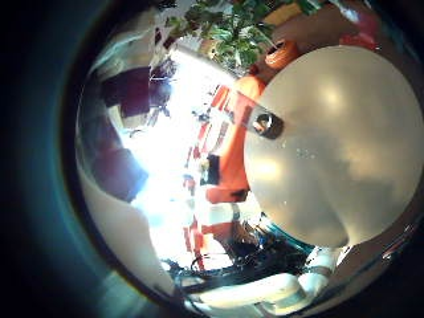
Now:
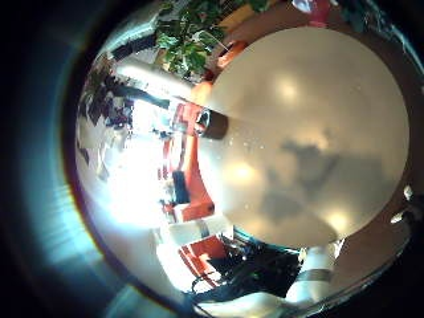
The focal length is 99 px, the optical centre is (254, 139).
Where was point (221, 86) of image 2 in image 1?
[277, 90]
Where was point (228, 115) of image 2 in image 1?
[284, 120]
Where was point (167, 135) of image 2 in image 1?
[205, 119]
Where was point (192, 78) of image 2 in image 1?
[236, 70]
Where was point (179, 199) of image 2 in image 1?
[210, 180]
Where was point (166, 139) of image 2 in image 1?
[203, 122]
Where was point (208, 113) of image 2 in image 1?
[270, 116]
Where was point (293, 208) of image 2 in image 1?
[324, 212]
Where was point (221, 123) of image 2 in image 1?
[277, 127]
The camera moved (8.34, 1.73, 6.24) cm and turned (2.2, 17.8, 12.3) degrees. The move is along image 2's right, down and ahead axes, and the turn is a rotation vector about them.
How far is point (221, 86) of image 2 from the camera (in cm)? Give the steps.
Match in image 1: (277, 90)
Lens distortion: too large to triangulate
Depth ≈ 50.2 cm
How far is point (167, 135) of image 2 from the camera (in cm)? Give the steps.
Match in image 1: (205, 119)
Lens distortion: too large to triangulate
Depth ≈ 299.0 cm
